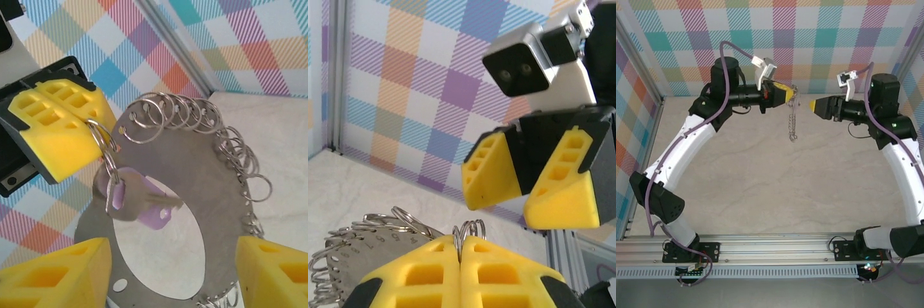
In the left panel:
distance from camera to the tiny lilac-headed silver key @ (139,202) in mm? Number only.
134
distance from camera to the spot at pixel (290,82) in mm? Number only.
633
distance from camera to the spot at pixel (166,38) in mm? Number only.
829
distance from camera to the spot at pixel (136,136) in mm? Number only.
134
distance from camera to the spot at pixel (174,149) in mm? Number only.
139
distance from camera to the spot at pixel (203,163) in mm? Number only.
155
